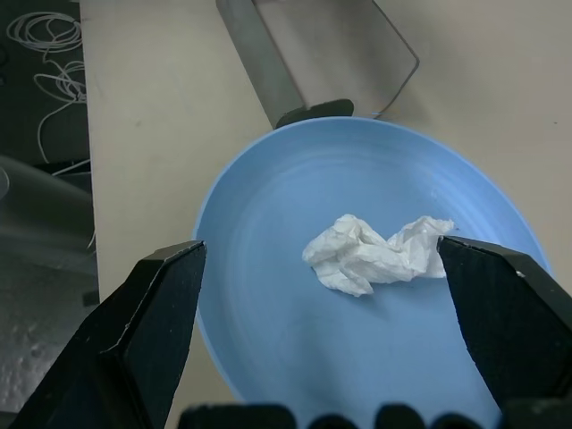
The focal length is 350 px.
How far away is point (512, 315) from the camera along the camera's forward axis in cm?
7.2

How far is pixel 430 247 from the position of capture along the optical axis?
0.533 feet

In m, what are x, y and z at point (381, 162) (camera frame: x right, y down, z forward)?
(0.063, -0.033, 0.221)

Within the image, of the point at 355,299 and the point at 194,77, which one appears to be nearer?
the point at 355,299

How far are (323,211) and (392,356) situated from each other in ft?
0.276

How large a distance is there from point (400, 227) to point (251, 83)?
13.9cm

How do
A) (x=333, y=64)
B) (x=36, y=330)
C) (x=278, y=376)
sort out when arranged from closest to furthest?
1. (x=278, y=376)
2. (x=333, y=64)
3. (x=36, y=330)

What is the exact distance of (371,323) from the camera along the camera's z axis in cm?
17.6

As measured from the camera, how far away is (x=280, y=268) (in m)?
0.183

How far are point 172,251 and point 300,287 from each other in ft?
0.330

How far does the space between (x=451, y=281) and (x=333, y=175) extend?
0.129 metres

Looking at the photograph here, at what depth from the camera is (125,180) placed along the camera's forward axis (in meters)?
0.207

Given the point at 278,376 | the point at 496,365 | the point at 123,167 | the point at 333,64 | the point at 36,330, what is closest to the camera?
the point at 496,365

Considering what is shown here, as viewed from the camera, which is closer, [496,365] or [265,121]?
[496,365]

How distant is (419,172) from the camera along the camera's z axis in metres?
0.219

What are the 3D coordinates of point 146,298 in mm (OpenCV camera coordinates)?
(-26, 16, 67)

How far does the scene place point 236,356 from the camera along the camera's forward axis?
14.8cm

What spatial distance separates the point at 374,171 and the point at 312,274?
8.2cm

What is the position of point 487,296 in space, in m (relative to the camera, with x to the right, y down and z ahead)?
(0.047, 0.018, 0.080)

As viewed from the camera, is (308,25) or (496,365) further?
(308,25)

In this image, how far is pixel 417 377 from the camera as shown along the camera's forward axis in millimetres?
166

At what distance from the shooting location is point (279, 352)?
0.159 meters

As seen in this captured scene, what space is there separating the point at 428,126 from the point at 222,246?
0.181 metres
